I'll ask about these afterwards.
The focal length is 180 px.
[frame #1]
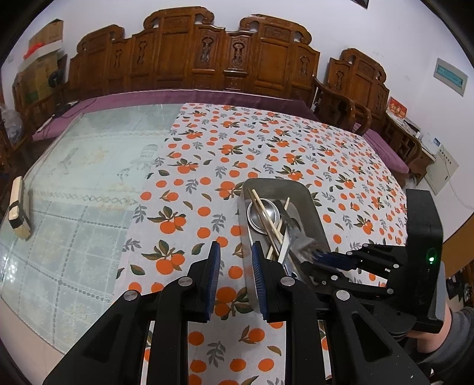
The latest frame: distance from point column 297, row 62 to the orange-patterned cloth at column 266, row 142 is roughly 1034 millimeters
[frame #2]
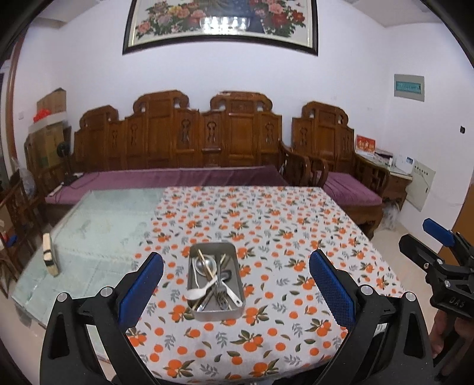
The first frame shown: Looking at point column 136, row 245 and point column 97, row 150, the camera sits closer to point column 136, row 245.
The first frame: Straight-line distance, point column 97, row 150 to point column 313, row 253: 567 millimeters.
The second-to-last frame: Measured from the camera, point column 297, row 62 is 981 millimeters away.
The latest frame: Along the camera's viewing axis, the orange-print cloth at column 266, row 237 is 600 millimeters out.
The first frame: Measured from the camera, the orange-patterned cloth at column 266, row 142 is 490 millimeters away.
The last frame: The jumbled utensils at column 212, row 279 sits 409 millimeters from the camera.
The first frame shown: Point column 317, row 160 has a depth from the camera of 474 millimeters.
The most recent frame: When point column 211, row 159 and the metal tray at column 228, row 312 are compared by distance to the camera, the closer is the metal tray at column 228, row 312.
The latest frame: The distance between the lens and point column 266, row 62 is 1221 millimeters.
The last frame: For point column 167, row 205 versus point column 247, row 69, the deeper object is point column 247, row 69.
